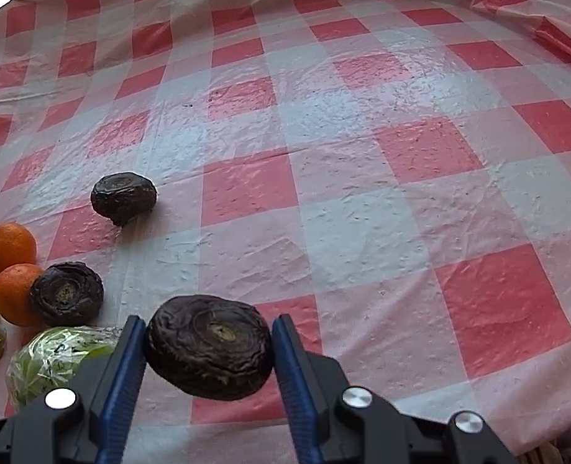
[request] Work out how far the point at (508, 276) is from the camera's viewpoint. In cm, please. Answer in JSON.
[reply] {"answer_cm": 15.6}
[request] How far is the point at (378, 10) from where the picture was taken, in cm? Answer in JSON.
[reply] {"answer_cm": 39.2}
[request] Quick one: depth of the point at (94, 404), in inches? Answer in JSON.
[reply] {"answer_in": 2.8}
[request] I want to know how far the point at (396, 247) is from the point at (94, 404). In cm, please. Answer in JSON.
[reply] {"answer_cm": 14.7}
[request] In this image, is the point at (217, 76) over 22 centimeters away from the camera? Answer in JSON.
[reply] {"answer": true}
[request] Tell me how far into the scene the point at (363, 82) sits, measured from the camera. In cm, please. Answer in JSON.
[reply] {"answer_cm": 28.3}
